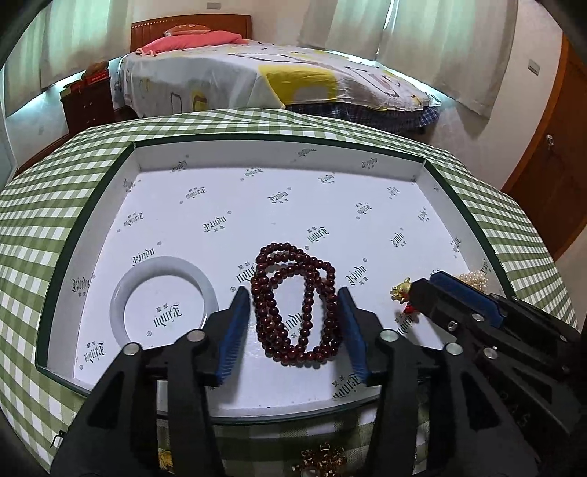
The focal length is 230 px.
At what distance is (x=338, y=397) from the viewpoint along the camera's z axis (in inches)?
3.84

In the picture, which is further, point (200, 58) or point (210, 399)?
point (200, 58)

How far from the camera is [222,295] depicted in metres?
0.127

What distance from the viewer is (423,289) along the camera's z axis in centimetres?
11.0

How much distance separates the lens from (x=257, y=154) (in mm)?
206

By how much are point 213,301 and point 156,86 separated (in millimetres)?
948

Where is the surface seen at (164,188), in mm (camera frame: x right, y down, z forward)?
(-117, -43, 177)

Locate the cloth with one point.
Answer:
(269, 444)

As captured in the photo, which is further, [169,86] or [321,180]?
[169,86]

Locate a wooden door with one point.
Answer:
(550,165)

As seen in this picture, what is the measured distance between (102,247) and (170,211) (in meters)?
0.066

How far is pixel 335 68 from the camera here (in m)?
0.594

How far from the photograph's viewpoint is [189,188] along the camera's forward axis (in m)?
0.181

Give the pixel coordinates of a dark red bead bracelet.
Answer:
[294, 305]

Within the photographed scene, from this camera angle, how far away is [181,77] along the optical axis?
0.485 metres

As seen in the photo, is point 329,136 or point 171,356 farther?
point 329,136

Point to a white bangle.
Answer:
(163, 294)

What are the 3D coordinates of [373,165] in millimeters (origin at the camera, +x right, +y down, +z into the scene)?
(88, -79, 231)

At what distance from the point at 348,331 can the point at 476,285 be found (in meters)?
0.129

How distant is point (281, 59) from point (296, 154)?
48.2cm

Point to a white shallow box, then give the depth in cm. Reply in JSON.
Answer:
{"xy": [279, 154], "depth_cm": 21.0}

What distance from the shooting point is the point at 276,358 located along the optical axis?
0.108 m
